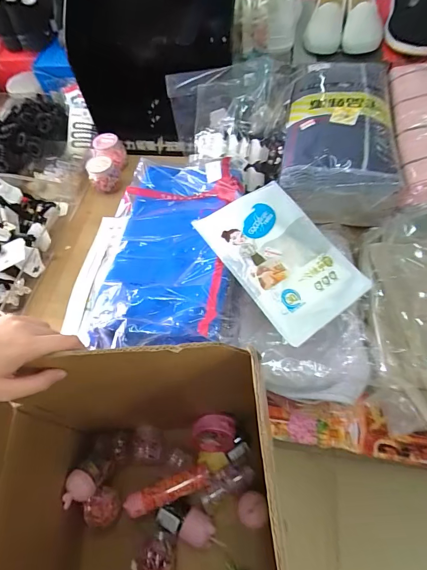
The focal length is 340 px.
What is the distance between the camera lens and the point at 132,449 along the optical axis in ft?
2.198

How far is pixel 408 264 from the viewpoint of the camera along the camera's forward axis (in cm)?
50.4

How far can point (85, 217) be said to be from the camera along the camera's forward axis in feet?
2.272

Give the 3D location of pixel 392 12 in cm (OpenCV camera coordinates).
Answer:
(39.5, -59.9, 74.9)

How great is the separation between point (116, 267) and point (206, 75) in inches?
14.63

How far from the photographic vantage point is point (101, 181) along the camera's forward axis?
0.690 meters

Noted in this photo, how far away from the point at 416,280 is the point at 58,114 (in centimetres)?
82.6

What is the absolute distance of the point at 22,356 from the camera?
31.6 cm

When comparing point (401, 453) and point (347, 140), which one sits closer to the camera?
point (347, 140)

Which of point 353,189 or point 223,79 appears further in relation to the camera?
point 223,79

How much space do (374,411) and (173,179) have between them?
0.798 m

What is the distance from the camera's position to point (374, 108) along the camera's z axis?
56.5 cm

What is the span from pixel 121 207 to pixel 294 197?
0.294 metres

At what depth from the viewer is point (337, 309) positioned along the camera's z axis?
0.469m

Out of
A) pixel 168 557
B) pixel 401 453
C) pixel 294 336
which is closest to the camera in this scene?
pixel 294 336

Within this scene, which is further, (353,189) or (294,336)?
(353,189)

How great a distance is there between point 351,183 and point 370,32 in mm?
498

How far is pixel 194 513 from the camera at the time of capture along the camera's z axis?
0.612 m

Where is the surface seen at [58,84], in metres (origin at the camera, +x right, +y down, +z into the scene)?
(-0.376, -0.486, 0.827)

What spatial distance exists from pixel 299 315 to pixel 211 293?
0.124m

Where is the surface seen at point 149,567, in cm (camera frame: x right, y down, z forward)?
(-10.7, 47.4, 57.0)

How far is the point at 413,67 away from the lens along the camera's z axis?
2.156 ft

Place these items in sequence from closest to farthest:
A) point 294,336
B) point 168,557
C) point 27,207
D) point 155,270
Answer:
point 294,336
point 155,270
point 168,557
point 27,207
